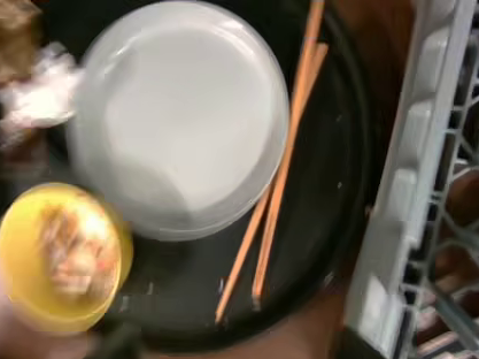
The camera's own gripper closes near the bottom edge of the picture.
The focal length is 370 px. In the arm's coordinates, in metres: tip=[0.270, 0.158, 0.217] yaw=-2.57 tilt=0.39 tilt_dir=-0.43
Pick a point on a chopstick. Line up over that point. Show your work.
Chopstick: pixel (321, 51)
Spot straight below the gripper: (289, 221)
Offset right in the picture ~ 0.022 m
Offset up in the picture ~ 0.134 m
Picture right, in the arm's axes = (cos(yaw), sin(yaw)) = (cos(-2.57), sin(-2.57)) = (-0.841, -0.541)
Picture up, in the arm's axes = (-sin(yaw), cos(yaw)) = (0.541, -0.841)
Move = offset right * picture right + offset up * picture up = 0.022 * (-0.841, -0.541) + 0.134 * (0.541, -0.841) = (0.054, -0.125) m
Goal = tip + move = (0.270, 0.158) + (0.054, -0.125) = (0.324, 0.033) m
Distance to move = sqrt(0.054**2 + (-0.125)**2) = 0.136 m
Lined up to begin with (within 0.02 m)? 0.136 >= 0.02, so no
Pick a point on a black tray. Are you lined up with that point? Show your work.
Black tray: pixel (165, 300)
Spot straight below the gripper: (289, 221)
Offset right in the picture ~ -0.112 m
Offset up in the picture ~ -0.079 m
Picture right, in the arm's axes = (cos(yaw), sin(yaw)) = (cos(-2.57), sin(-2.57)) = (-0.841, -0.541)
Picture up, in the arm's axes = (-sin(yaw), cos(yaw)) = (0.541, -0.841)
Move = offset right * picture right + offset up * picture up = -0.112 * (-0.841, -0.541) + (-0.079) * (0.541, -0.841) = (0.051, 0.127) m
Goal = tip + move = (0.270, 0.158) + (0.051, 0.127) = (0.321, 0.285) m
Distance to move = sqrt(0.051**2 + 0.127**2) = 0.137 m
Lined up (within 0.02 m)? 0.137 >= 0.02, so no
